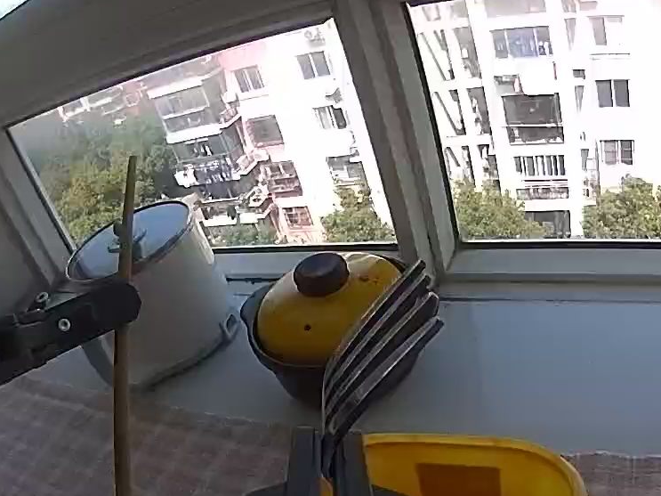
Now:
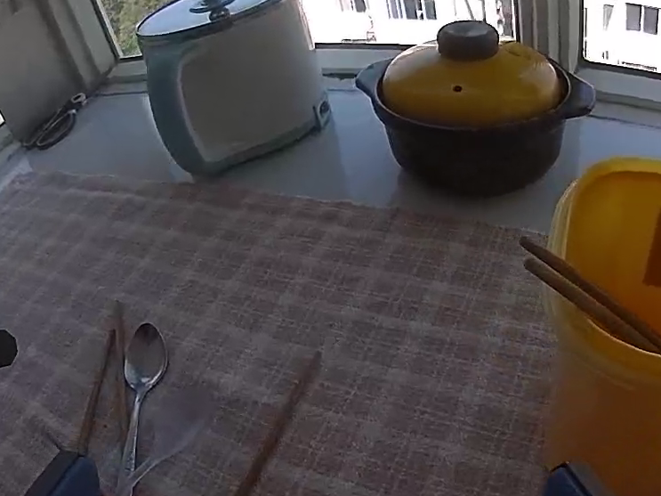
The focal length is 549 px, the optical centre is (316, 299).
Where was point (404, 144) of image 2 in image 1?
[277, 371]
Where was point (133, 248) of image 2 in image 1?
[82, 458]
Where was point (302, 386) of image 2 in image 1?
out of view
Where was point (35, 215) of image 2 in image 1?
[9, 417]
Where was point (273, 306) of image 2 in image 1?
out of view
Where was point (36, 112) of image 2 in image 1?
[8, 311]
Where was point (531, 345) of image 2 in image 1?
out of view
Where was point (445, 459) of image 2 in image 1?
out of view
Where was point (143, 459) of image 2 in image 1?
out of view
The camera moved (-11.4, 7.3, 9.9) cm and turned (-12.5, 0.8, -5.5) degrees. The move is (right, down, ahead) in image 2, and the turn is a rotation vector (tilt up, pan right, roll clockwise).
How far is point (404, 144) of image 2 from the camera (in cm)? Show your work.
In image 1: (277, 371)
Lens distortion: small
Corrected for the turn = (277, 371) rotated by (12.5, -0.8, 5.5) degrees = (268, 246)
Shift in x = 268 - 404 = -136 px
Pixels from centre = 268 - 316 = -48 px
Depth = (focal length * move right - pixels from centre * move ahead) / shift = (549 * (-11.4) - (-48) * 9.9) / (-136) = (-6258.6 - (-475.2)) / (-136) = -5783.4 / (-136) = 42.5 cm
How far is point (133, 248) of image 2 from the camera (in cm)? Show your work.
In image 1: (82, 458)
Lens distortion: too large to triangulate
Depth by eye: about 47.7 cm
